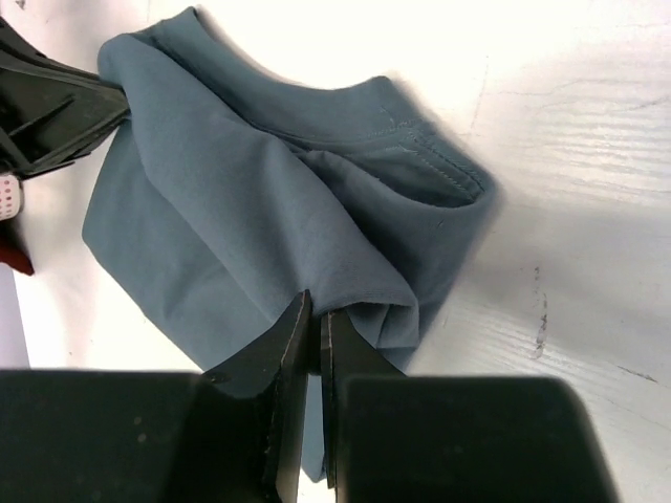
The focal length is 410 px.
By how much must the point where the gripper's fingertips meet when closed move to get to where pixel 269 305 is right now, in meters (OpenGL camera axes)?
(-0.019, -0.002, -0.010)

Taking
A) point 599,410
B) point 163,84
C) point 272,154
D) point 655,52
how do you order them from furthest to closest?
point 163,84
point 272,154
point 599,410
point 655,52

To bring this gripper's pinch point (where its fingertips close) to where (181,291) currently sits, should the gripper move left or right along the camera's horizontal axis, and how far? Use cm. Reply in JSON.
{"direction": "left", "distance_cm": 8.5}

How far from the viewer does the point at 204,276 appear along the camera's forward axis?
0.761 feet

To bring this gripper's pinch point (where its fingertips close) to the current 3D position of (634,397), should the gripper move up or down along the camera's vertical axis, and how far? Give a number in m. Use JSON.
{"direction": "down", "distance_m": 0.031}

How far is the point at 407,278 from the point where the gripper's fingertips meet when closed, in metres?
0.047

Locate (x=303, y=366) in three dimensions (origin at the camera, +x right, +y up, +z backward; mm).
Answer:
(-7, -23, -87)

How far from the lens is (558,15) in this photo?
0.132m

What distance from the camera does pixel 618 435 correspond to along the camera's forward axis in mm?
144

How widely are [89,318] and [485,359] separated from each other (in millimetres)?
480

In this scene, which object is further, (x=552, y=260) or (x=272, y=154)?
(x=272, y=154)

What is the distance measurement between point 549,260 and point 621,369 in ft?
0.143

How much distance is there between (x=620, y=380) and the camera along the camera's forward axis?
140 millimetres

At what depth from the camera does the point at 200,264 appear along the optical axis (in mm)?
233

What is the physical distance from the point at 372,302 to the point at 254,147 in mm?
99

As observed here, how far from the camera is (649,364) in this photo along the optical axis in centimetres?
13.4

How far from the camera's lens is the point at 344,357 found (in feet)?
0.283

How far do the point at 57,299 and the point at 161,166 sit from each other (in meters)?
0.483

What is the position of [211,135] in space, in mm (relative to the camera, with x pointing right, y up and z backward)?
(-60, 59, -197)

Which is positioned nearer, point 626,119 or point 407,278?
point 626,119

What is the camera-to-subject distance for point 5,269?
73.7cm

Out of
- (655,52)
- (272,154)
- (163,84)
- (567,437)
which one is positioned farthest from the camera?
(163,84)

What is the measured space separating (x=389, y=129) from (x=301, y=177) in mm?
43

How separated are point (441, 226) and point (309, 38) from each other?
0.114 metres

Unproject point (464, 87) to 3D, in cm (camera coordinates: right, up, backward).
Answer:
(4.9, 6.5, -15.5)

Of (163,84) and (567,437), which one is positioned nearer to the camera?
(567,437)

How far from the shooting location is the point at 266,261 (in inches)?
6.50
